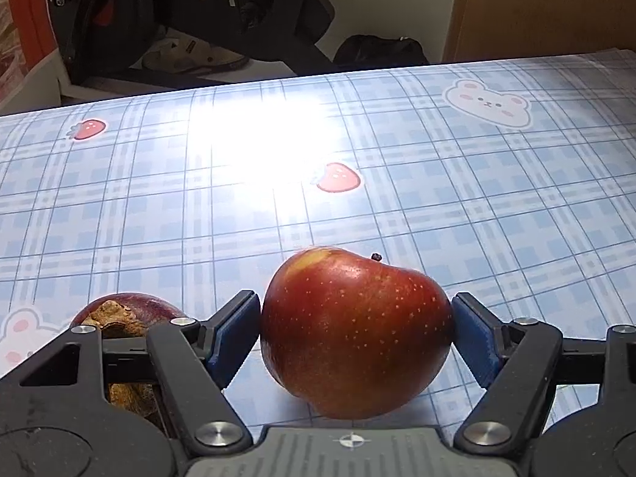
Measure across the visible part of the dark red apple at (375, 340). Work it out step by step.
True span: about 5.8 cm
Edge pixels: (261, 321), (447, 352)
Span in pixels = sqrt((447 - 261)^2 + (352 - 321)^2) = 189 px
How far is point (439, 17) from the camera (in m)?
1.126
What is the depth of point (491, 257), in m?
0.233
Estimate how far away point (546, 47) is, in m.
0.456
